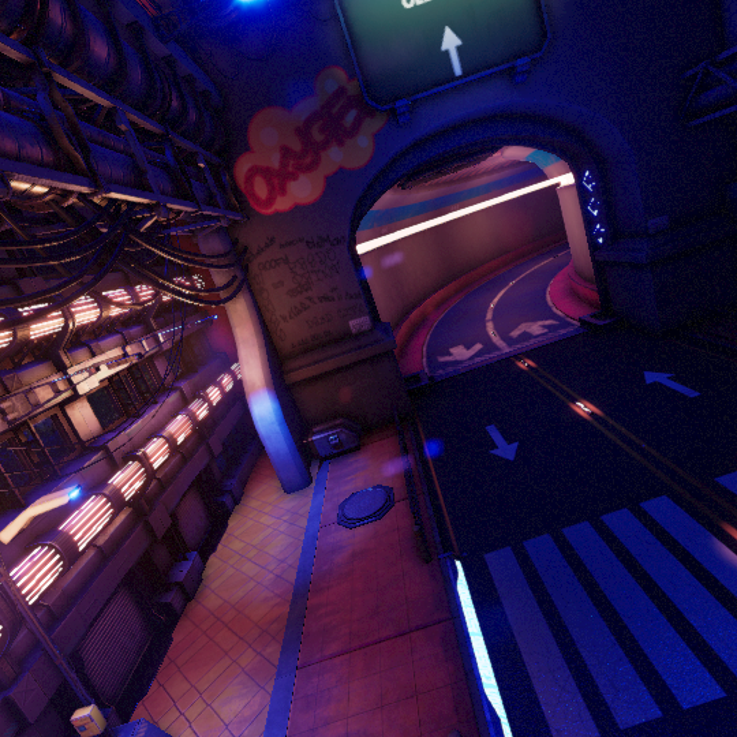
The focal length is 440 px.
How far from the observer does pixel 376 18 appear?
52.7ft

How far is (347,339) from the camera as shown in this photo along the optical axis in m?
20.2

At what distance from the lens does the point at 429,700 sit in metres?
8.50

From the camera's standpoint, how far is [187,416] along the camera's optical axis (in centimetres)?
1612

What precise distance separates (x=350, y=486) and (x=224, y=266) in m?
9.21

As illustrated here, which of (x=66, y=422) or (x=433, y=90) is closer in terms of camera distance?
(x=66, y=422)

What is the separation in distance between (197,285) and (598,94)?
19.5m

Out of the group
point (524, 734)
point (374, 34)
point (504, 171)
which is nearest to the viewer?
point (524, 734)

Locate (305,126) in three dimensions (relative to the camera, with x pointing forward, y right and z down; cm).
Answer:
(1770, -258, -1001)

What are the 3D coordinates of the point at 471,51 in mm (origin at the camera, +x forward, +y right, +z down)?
(16356, 4067, -12500)

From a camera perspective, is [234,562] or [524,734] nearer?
[524,734]

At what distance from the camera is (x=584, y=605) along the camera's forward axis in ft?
30.3

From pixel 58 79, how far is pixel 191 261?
508 centimetres

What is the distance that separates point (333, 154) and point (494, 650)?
17.7m

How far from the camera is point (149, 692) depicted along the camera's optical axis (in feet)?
36.9

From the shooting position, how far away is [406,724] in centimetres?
829

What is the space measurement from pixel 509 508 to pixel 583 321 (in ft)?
52.4

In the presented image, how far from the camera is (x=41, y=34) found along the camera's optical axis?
7.71m

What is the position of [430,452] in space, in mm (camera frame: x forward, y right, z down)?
(17484, 2520, 3303)

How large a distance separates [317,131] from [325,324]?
808cm

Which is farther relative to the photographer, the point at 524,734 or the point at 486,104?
the point at 486,104

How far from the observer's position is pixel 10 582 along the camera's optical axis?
26.0 feet

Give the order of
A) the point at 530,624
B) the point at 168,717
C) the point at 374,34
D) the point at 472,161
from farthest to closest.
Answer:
1. the point at 472,161
2. the point at 374,34
3. the point at 168,717
4. the point at 530,624
